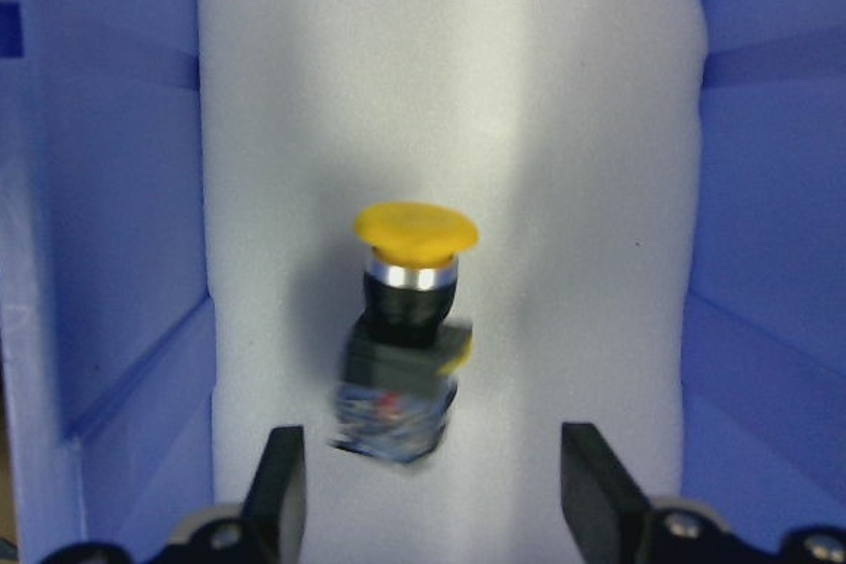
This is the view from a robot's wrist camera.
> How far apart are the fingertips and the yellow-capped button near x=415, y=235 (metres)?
I estimate 0.070 metres.
